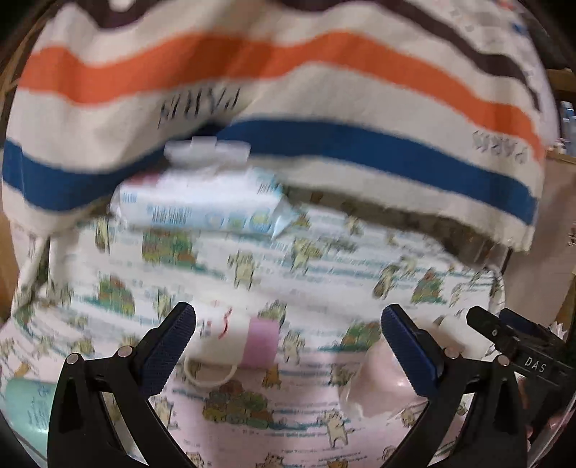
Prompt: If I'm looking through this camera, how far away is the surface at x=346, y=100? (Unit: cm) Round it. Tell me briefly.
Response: Seen from the camera, the surface at x=346, y=100 lies at a depth of 25cm.

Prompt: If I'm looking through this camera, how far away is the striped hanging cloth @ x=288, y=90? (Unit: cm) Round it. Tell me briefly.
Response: Seen from the camera, the striped hanging cloth @ x=288, y=90 lies at a depth of 23cm.

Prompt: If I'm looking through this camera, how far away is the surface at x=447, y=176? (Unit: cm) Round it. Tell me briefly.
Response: Seen from the camera, the surface at x=447, y=176 lies at a depth of 29cm.

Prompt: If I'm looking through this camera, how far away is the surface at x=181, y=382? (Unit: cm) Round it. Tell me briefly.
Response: Seen from the camera, the surface at x=181, y=382 lies at a depth of 20cm.

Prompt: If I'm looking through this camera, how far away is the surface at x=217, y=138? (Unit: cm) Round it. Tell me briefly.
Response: Seen from the camera, the surface at x=217, y=138 lies at a depth of 27cm.

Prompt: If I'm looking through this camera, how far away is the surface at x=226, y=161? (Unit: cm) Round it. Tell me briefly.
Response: Seen from the camera, the surface at x=226, y=161 lies at a depth of 25cm.

